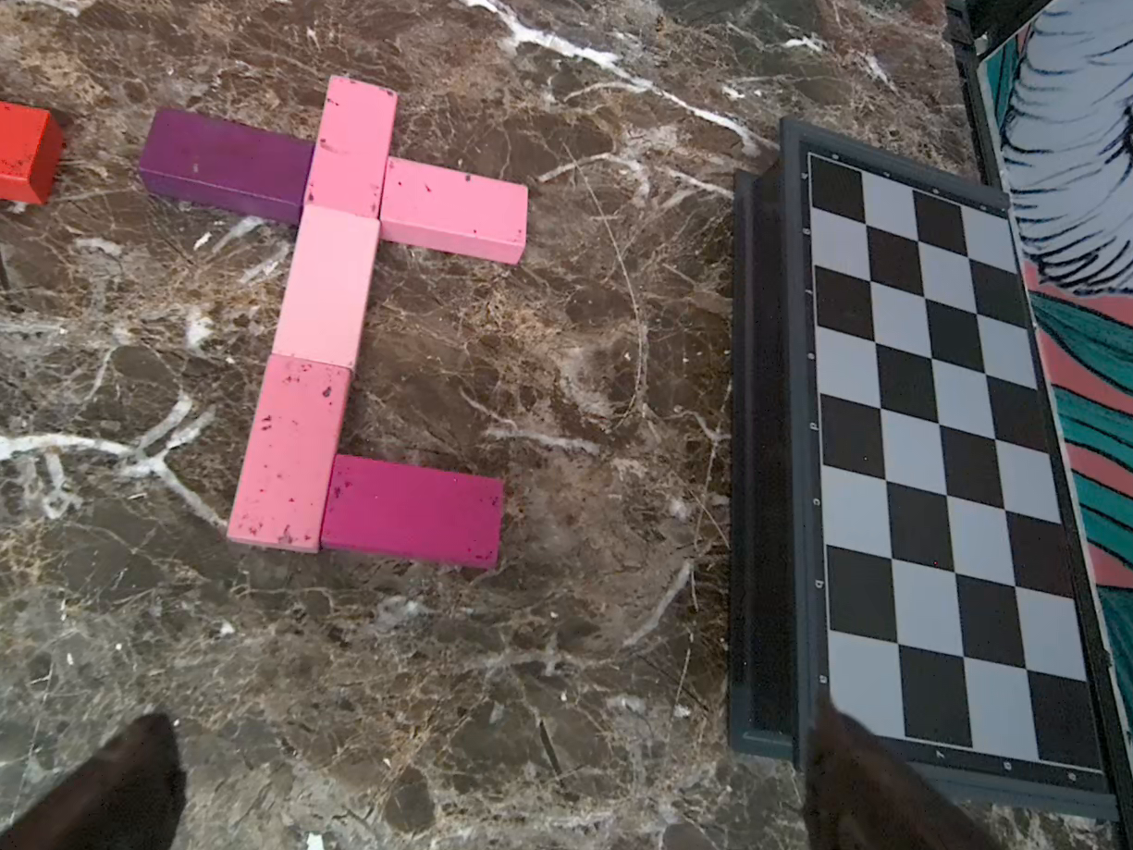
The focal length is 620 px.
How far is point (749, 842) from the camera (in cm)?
22.2
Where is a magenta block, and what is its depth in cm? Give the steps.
Position in the image: (406, 512)
Edges: (327, 499), (500, 525)
Apparent size = √((500 − 327)² + (525 − 499)²) = 175 px
Physical size ≈ 6.0 cm
Distance = focal length × physical size ÷ apparent size = 620 × 6.0 ÷ 175 = 21.3 cm
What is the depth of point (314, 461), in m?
0.212
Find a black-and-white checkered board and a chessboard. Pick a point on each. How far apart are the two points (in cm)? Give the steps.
Black-and-white checkered board: at (954, 666), depth ≈ 22.1 cm
Chessboard: at (912, 593), depth ≈ 22.6 cm
Gap in the image plane ≈ 2.6 cm
Depth gap = 22.6 − 22.1 = 0.5 cm
Distance = √(gap in the image plane² + depth gap²) = √(2.6² + 0.5²) = 2.6 cm
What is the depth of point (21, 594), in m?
0.193
